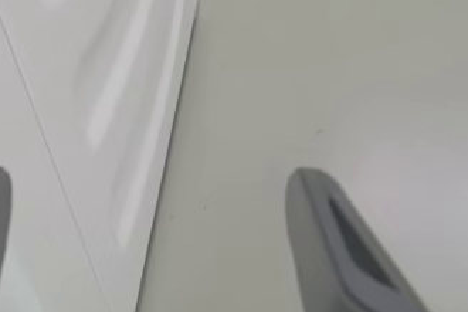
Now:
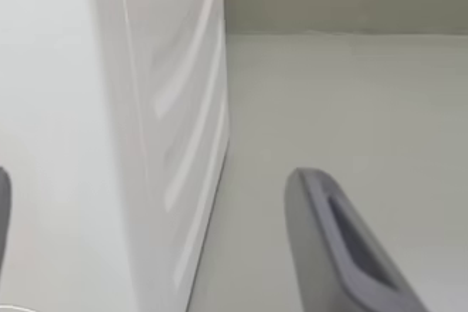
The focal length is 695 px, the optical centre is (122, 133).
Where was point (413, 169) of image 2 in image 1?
[442, 24]
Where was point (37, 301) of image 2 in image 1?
out of view
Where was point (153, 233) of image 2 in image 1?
[69, 193]
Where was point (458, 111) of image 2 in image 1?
out of view
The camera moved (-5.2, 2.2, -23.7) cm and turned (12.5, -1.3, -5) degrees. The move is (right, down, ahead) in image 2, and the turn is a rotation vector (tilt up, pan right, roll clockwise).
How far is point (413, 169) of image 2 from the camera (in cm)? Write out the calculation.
Same point in image 1: (442, 24)
Lens distortion: small
Without the rotation = (442, 24) rotated by (-12.5, 1.3, 5) degrees = (461, 205)
Parallax in x = 461 - 413 = 48 px
Pixels from centre = 461 - 122 = 339 px
Depth = (focal length * move right - pixels from centre * move ahead) / parallax = (695 * (-5.2) - 339 * (-23.7)) / 48 = (-3614 - (-8034.3)) / 48 = 4420.3 / 48 = 92.1 cm
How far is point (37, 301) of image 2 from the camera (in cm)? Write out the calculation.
Same point in image 1: out of view, so can't triangulate
Estimated depth ≈ 58.1 cm
